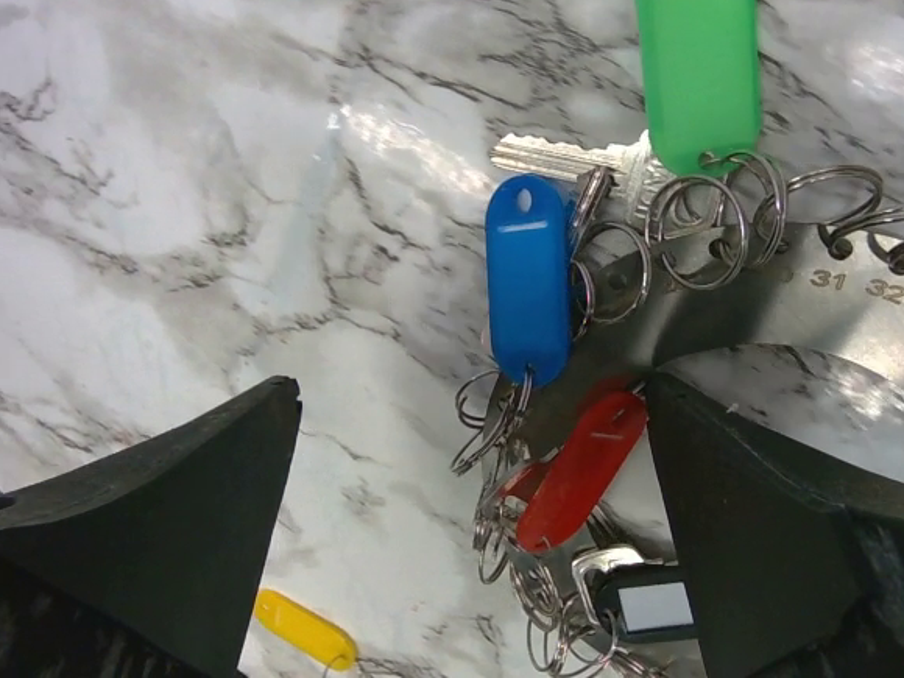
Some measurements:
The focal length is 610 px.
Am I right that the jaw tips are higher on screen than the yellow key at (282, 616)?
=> yes
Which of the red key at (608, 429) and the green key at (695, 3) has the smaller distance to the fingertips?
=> the red key
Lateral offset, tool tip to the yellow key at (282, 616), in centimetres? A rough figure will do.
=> 8 cm left
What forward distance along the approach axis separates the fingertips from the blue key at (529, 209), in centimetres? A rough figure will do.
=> 2 cm
